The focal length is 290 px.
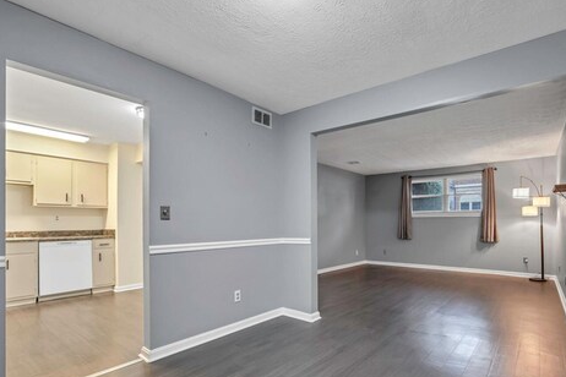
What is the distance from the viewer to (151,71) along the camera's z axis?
2.76 meters

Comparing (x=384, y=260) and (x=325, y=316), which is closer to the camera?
(x=325, y=316)

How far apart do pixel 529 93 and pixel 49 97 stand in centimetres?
497

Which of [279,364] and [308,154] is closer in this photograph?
[279,364]

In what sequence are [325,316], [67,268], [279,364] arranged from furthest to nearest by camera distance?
[67,268], [325,316], [279,364]

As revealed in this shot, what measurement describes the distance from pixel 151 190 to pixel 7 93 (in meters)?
2.09

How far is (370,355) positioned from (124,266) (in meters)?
4.60

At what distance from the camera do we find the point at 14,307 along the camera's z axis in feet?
14.6

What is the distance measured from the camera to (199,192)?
2976 millimetres

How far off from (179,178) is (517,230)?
6.58 metres

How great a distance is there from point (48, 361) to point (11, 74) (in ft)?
8.21

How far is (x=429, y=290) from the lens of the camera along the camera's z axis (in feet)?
14.8

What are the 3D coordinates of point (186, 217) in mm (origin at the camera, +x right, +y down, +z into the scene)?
(-860, 284, 2870)

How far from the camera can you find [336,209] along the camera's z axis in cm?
711

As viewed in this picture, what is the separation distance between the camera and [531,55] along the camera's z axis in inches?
78.8

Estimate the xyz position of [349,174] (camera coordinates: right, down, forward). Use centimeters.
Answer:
(183, -35, 759)

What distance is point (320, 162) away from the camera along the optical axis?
6466mm

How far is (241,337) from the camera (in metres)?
2.93

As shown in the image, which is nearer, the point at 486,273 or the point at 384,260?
the point at 486,273

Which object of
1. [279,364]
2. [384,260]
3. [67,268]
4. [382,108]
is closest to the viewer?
[279,364]

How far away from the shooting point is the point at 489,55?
2.20 metres

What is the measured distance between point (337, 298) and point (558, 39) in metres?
3.85

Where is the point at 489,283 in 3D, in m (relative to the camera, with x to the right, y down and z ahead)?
(3.89, 1.79, 4.87)
